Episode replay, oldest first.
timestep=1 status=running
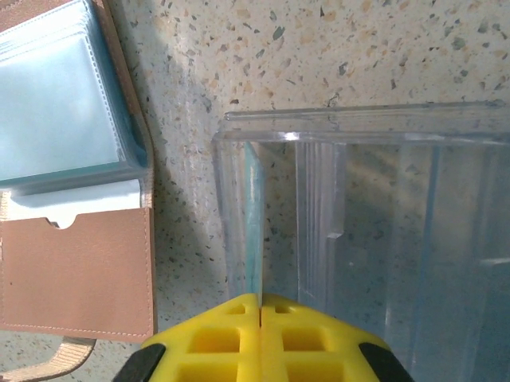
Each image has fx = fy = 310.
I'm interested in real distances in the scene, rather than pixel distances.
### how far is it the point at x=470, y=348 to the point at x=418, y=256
around 5cm

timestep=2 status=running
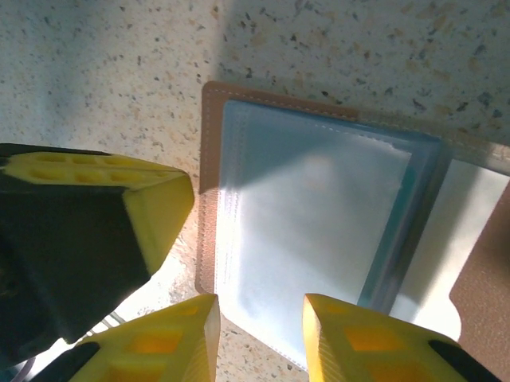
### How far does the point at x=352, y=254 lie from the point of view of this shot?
around 9cm

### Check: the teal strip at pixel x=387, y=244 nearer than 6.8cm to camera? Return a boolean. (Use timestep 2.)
false

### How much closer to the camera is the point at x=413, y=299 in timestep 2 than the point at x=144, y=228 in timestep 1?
3cm

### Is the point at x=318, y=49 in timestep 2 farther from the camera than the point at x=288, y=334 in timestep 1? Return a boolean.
true

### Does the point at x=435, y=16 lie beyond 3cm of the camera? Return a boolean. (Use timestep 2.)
true

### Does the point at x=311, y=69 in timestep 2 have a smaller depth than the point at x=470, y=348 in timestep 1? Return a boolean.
true

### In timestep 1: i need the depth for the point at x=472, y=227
around 11cm

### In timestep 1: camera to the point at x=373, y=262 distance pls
around 13cm

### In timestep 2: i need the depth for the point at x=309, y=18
around 10cm

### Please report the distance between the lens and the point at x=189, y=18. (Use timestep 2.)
around 12cm

